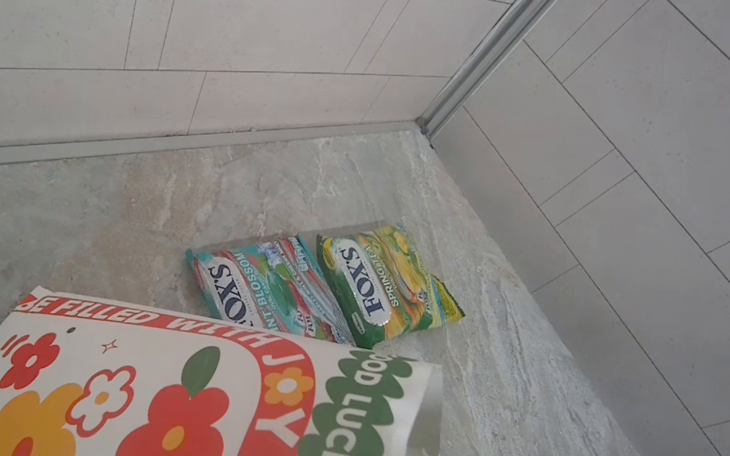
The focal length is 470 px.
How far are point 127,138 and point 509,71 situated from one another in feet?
1.957

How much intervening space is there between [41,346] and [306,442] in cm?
14.6

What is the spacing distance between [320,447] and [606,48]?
735 mm

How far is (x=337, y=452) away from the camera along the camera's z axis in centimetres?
14.4

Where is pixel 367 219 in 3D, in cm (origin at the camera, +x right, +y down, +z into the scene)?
(-0.4, -0.8, 65.1)

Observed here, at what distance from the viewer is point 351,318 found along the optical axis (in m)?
0.541

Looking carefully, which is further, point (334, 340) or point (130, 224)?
point (334, 340)

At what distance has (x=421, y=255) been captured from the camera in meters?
0.675

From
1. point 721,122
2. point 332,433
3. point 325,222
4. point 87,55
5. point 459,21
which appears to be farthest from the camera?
point 459,21

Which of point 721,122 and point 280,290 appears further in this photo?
point 721,122

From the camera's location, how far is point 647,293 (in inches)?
29.41

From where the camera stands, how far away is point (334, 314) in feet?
1.747

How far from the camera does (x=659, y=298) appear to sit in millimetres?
739

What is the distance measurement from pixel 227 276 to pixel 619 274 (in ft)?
1.872

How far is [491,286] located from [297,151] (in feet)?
1.057

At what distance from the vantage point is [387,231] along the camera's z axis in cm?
62.8

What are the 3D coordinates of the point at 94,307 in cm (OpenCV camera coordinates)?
(-14.1, 3.9, 22.1)

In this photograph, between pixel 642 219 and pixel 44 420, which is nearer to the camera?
pixel 44 420

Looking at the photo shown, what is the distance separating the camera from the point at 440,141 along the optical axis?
919 millimetres

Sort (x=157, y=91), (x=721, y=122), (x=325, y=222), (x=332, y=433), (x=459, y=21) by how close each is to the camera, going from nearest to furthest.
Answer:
1. (x=332, y=433)
2. (x=157, y=91)
3. (x=325, y=222)
4. (x=721, y=122)
5. (x=459, y=21)

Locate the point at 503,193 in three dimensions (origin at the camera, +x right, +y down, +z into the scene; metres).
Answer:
(0.213, -0.049, 0.860)

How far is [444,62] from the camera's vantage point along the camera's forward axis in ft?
2.641

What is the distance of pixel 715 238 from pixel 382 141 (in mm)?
422
